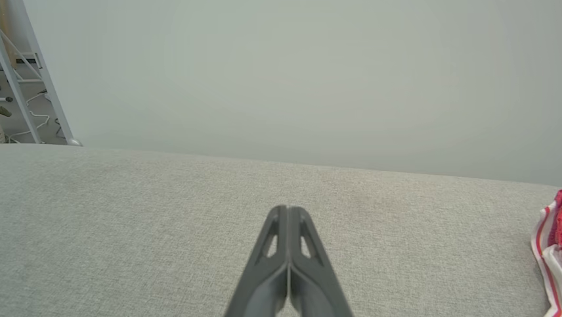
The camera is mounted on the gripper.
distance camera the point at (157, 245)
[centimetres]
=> approximately 29 centimetres
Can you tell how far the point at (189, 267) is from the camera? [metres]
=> approximately 0.27 metres
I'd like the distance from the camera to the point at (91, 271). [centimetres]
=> approximately 26 centimetres
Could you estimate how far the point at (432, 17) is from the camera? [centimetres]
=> approximately 52 centimetres
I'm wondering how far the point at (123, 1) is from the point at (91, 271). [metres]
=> approximately 0.55 metres
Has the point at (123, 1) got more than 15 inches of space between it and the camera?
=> yes
